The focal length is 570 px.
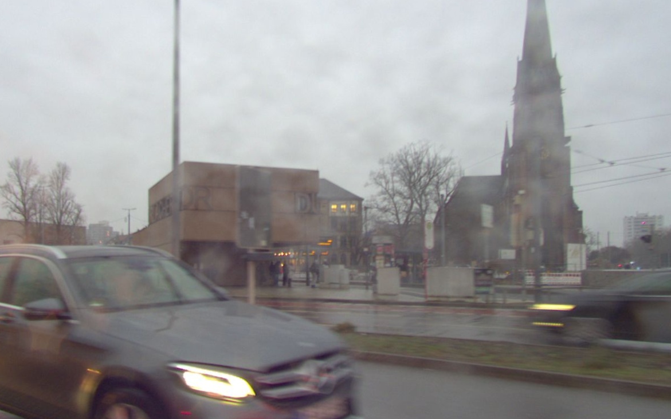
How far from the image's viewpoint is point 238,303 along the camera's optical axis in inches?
190

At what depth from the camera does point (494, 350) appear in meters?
9.34

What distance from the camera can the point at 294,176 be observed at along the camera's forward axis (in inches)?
1464

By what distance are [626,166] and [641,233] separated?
3.23 meters

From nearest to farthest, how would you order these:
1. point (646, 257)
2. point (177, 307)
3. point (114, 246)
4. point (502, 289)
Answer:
point (177, 307) → point (114, 246) → point (502, 289) → point (646, 257)

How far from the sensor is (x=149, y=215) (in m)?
44.2

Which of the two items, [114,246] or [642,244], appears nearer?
[114,246]

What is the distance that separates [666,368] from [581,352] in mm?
1824

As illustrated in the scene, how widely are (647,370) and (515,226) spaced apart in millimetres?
19311

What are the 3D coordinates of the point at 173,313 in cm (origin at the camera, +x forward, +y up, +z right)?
(386, -71, -114)

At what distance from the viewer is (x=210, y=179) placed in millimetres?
34507

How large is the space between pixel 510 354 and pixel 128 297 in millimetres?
5890

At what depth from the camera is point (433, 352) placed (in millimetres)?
8772

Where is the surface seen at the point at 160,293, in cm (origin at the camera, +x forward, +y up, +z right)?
(538, -80, -172)

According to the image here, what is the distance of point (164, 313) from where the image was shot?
12.3ft

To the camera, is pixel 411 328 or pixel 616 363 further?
pixel 411 328

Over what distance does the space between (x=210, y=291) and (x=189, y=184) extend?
29867mm

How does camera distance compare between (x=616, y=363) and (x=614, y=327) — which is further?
(x=614, y=327)

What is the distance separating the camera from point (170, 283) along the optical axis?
15.1 ft

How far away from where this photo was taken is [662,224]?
98.3 feet

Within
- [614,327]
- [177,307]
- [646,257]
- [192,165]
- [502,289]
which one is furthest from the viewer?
[192,165]

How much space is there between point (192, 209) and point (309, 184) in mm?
7989

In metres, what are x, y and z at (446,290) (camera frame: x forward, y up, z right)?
(22.29, -2.99, 4.09)
